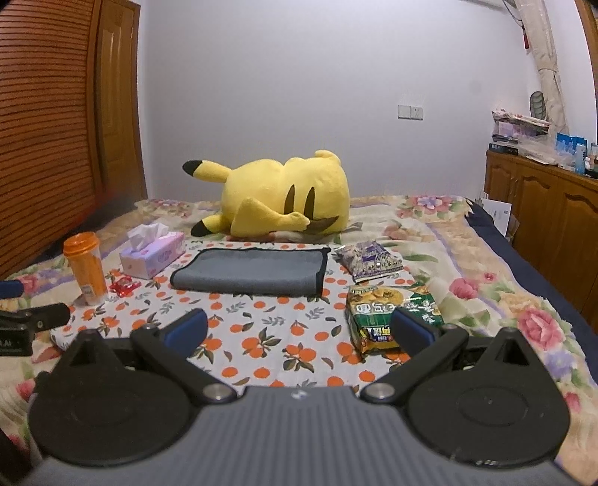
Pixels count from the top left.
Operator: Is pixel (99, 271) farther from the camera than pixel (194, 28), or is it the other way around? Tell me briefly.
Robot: It's pixel (194, 28).
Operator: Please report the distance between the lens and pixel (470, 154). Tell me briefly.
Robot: Somewhere near 5.2 feet.
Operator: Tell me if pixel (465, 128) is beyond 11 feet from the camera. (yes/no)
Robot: No.
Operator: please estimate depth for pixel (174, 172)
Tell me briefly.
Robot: 6.3 feet, roughly.
